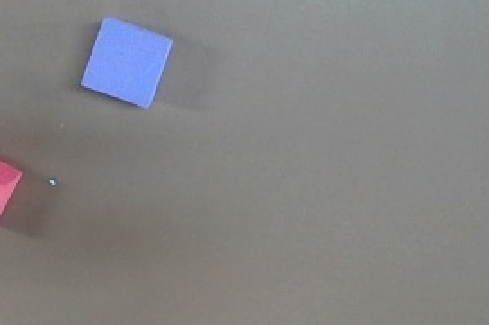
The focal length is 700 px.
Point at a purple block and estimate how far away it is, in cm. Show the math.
Location: (130, 56)
Opposite edges: (115, 98), (138, 28)
Size in pixels = √((138 − 115)² + (98 − 28)²) = 74 px
Physical size ≈ 6.1 cm
Distance from the camera = focal length × physical size / size in pixels = 700 × 6.1 / 74 = 57.7 cm
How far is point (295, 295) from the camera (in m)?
0.676
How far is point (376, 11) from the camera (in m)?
0.624
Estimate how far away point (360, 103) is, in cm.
63.9
